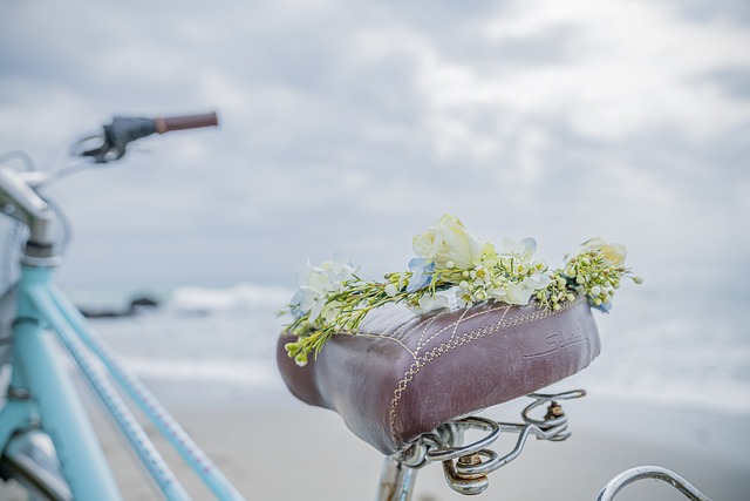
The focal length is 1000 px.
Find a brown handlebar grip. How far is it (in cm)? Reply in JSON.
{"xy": [185, 122], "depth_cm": 117.8}
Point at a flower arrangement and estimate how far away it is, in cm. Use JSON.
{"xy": [450, 282], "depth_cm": 74.8}
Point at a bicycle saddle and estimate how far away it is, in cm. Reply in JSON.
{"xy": [441, 365], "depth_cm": 68.4}
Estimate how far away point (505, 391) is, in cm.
69.9
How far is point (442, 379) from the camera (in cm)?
68.2
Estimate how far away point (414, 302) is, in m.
0.744
